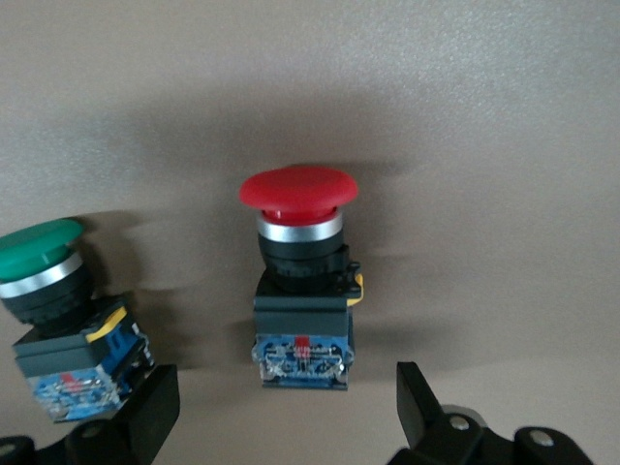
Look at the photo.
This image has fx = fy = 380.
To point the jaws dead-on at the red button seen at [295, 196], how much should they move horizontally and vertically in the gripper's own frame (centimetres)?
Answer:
right by 0.5 / up by 7.6
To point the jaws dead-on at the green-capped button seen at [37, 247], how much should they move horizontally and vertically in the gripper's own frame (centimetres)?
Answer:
left by 8.9 / up by 5.8
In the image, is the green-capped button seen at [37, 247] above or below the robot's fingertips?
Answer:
above
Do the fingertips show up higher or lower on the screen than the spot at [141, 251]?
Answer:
lower
